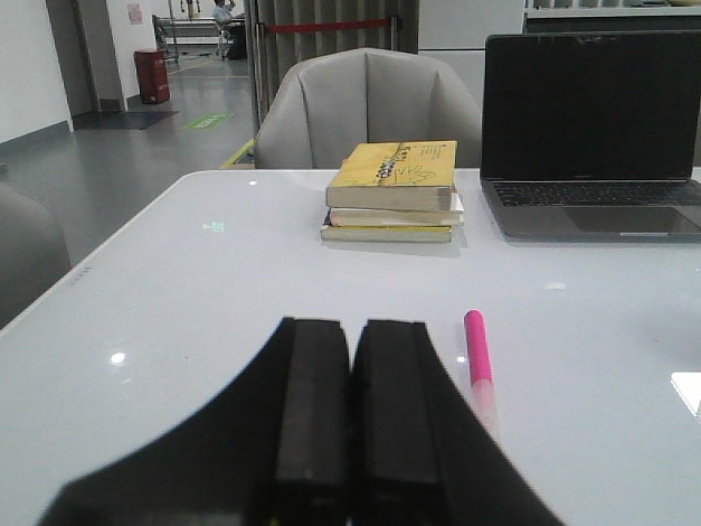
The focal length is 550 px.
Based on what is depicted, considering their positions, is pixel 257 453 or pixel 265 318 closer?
pixel 257 453

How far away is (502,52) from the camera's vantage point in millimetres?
766

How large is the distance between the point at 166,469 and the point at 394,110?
115.0 centimetres

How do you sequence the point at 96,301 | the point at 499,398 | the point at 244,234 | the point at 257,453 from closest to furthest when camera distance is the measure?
the point at 257,453 < the point at 499,398 < the point at 96,301 < the point at 244,234

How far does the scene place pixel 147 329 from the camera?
1.604 feet

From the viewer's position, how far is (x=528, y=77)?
0.773m

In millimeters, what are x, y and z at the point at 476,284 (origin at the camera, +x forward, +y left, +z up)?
(545, -125, -21)

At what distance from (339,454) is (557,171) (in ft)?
2.649

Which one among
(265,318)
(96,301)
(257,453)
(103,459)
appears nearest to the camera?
(257,453)

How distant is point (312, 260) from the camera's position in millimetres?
606

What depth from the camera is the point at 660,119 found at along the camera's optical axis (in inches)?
30.47

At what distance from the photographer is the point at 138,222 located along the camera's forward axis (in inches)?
28.55

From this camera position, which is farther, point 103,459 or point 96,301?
point 96,301

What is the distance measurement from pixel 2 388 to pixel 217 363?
157 mm

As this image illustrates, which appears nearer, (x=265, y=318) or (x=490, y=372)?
(x=490, y=372)

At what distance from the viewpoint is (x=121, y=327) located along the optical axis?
494mm

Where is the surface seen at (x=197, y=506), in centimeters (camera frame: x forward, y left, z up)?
(6.2, 1.7, -2.7)

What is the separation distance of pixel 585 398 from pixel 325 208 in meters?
0.446

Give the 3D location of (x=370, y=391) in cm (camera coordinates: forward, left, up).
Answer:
(9.0, -0.3, -2.1)

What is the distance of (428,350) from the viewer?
10.5 centimetres

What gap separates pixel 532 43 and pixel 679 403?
0.553 m

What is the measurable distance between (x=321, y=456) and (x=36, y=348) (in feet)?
1.547

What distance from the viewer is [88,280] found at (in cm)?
57.9
